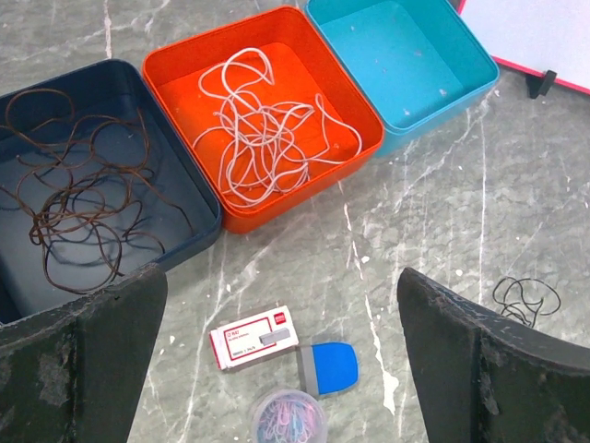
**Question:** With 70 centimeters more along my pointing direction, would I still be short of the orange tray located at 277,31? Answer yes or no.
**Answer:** No.

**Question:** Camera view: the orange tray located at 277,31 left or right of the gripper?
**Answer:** Left.

